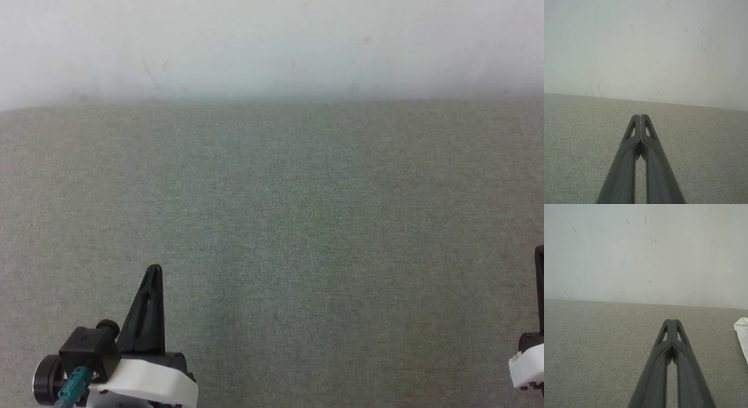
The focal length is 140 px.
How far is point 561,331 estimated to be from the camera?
344 mm

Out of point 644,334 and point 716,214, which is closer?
point 644,334

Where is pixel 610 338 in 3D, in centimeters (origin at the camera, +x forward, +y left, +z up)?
(31.3, 7.4, -6.8)

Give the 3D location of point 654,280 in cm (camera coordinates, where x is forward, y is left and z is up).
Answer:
(58.9, -3.3, 10.6)

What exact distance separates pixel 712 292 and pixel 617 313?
396 millimetres

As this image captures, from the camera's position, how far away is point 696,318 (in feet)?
1.27

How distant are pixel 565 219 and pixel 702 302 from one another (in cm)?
61.2

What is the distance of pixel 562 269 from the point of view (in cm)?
65.0

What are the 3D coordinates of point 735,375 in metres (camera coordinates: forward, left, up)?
(0.218, -0.153, -0.123)

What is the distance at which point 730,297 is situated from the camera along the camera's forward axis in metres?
0.55

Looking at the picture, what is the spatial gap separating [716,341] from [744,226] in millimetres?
418

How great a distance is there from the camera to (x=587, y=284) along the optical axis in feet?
2.17

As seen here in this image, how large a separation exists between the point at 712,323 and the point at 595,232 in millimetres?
518

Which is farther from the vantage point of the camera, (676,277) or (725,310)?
(676,277)

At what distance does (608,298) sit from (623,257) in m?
0.20

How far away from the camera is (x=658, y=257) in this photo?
1.767ft

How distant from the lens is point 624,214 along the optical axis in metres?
0.49

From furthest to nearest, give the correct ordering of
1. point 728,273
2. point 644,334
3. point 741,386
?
1. point 728,273
2. point 644,334
3. point 741,386

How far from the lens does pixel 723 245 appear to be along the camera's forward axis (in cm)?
46.5

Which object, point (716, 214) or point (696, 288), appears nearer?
point (716, 214)

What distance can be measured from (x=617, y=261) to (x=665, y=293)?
229 millimetres

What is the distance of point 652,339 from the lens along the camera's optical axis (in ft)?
0.98

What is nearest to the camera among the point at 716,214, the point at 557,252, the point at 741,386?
the point at 741,386
